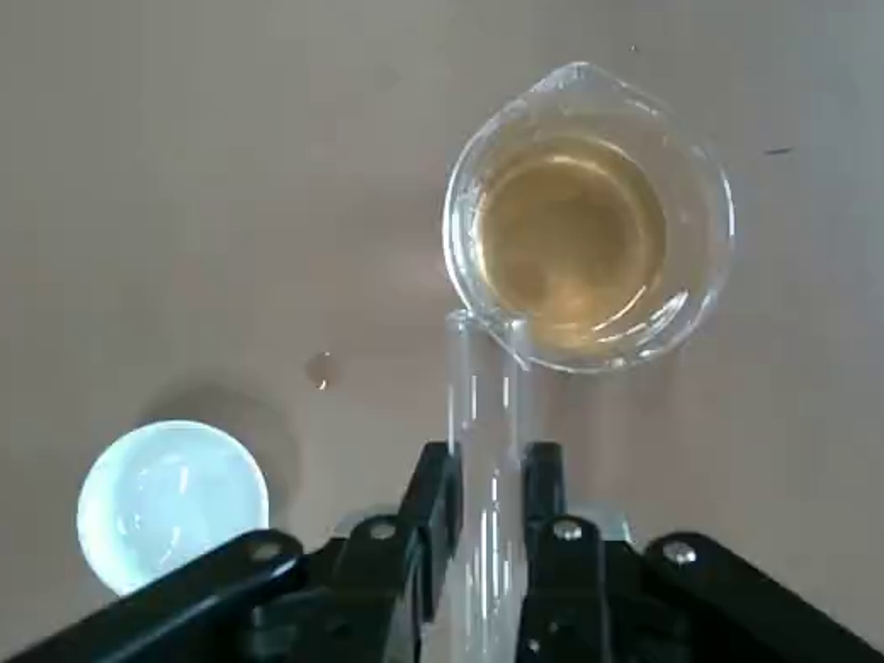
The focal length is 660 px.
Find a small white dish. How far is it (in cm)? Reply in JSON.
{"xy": [174, 488], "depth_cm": 24.0}
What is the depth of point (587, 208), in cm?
25.6
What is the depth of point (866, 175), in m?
0.282
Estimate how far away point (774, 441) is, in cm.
27.7
